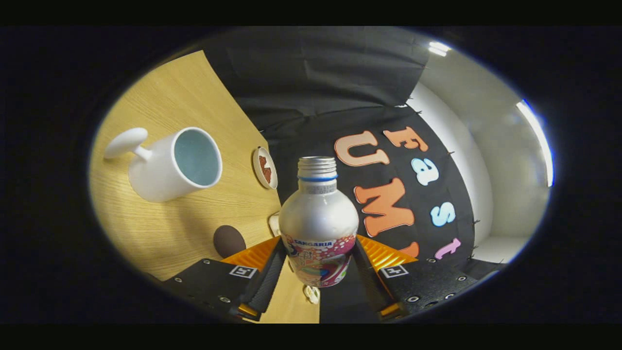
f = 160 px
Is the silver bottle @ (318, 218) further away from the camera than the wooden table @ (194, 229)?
nope

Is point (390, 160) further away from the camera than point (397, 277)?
yep

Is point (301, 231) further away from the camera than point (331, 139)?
nope

